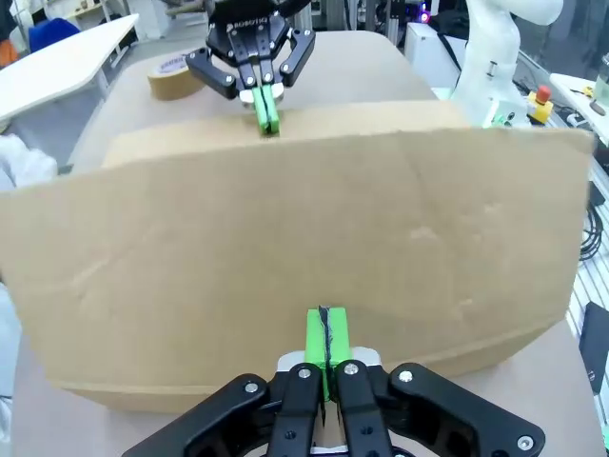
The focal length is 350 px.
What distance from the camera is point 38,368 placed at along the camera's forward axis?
10.35 inches

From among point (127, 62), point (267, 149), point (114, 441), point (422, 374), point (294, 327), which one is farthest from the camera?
point (127, 62)

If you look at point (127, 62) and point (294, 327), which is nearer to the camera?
point (294, 327)

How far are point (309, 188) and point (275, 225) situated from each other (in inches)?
0.79

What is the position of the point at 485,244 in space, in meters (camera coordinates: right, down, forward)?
(0.087, 0.006, 0.149)

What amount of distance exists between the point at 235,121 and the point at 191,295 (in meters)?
0.216

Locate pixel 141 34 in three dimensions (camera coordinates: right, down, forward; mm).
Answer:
(-1722, -2102, 2971)

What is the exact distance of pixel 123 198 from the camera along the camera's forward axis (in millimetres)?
129

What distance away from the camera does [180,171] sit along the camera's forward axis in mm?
128

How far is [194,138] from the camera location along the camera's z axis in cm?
30.0

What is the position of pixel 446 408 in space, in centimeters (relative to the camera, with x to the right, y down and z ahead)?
(3.9, 4.8, 7.9)

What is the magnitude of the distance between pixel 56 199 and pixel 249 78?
206mm

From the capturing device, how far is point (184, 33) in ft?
10.122

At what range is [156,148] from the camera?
0.296 meters

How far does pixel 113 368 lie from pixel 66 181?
10.6cm

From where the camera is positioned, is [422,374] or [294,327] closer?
[422,374]

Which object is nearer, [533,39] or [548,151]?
[548,151]

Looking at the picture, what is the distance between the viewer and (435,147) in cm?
13.0

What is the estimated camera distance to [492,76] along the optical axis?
0.571 metres

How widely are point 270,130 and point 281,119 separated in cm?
2.8

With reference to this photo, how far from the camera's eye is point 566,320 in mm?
278

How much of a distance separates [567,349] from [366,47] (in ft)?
2.103

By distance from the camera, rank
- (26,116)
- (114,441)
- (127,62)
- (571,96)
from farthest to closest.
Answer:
(127,62)
(26,116)
(571,96)
(114,441)
